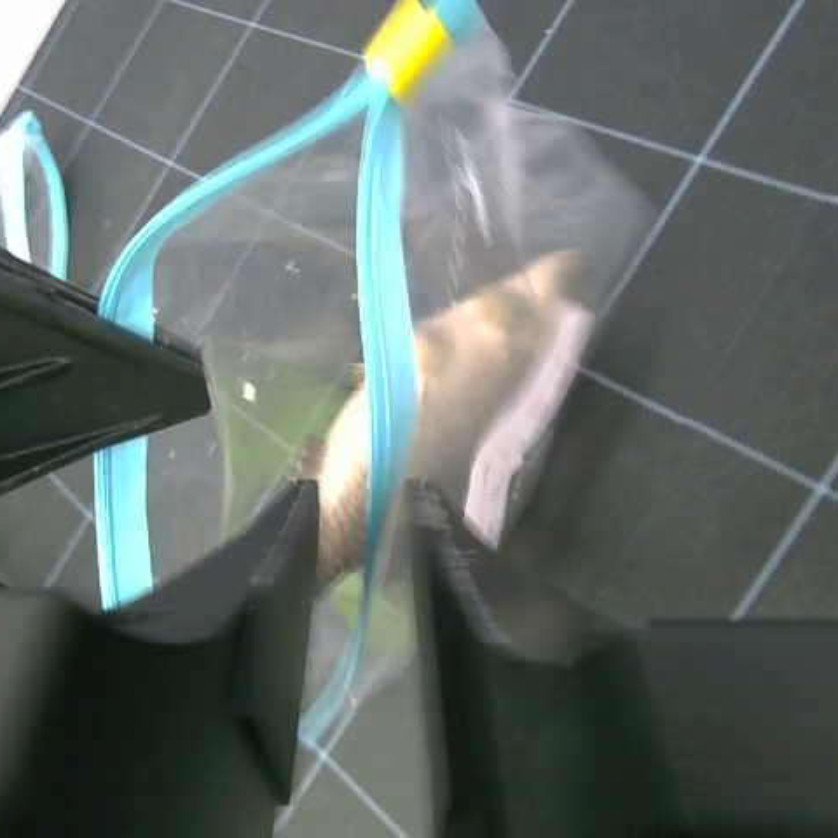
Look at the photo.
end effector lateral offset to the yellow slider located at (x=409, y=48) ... right by 1 centimetre
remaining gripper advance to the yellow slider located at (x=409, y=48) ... 7 centimetres
